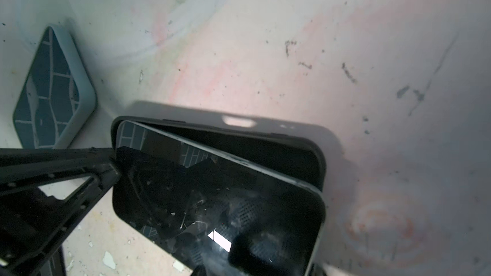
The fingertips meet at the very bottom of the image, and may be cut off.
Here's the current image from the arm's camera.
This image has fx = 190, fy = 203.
<question>What lateral and vertical jog brings the TCP onto the line toward the black case at (272, 149)? Give it in mm. Just the number. Count right and up as positive.</question>
<answer>+11, +49</answer>
<question>you're the gripper. is the phone at (213, 222) less than 10mm from your fingertips? (yes/no)</question>
<answer>no</answer>
<question>distance from camera to the black case at (272, 149)? Give it in mm. Just the number.</question>
<answer>101</answer>
